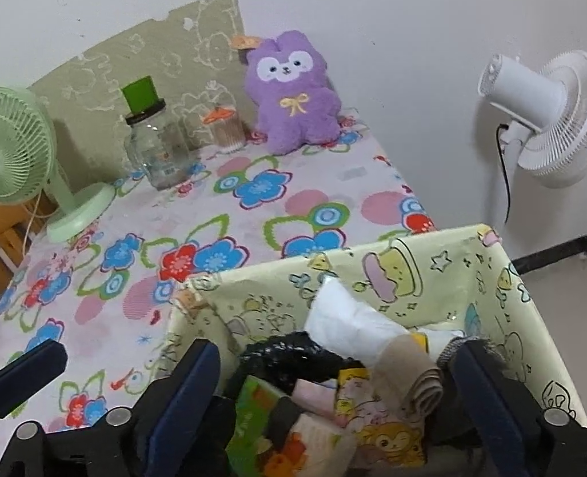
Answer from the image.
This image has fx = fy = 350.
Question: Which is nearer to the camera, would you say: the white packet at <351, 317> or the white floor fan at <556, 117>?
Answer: white packet

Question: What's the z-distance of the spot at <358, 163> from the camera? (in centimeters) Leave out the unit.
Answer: 46.7

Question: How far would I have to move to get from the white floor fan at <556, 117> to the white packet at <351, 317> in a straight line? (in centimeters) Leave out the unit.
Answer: 58.2

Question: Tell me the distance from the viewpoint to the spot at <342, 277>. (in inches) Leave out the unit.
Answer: 8.1

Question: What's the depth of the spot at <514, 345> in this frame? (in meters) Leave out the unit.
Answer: 0.146

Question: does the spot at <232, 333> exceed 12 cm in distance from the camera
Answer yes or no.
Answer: yes

